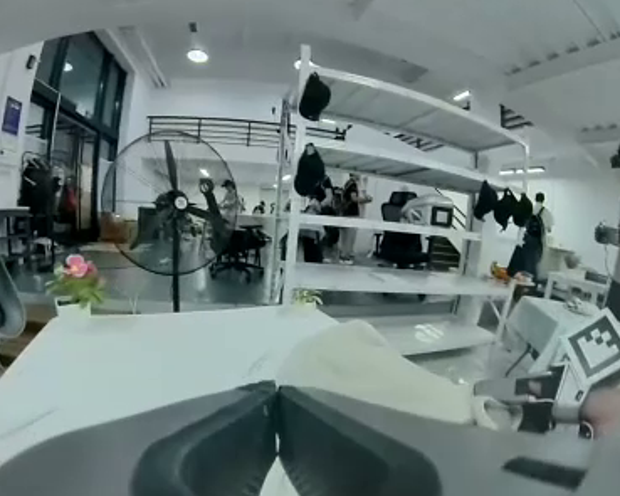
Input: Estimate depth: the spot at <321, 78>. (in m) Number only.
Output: 1.33
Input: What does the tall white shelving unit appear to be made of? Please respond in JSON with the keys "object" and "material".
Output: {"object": "shelving unit", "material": "metal"}
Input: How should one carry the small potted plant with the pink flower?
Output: Upright, by the pot
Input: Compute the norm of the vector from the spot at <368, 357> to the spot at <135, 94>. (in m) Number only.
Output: 7.68
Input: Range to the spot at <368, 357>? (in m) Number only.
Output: 0.47
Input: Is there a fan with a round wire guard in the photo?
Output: Yes, a fan with a round wire guard is visible.
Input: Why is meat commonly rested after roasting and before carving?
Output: To help it retain its juices
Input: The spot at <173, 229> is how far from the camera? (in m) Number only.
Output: 1.28
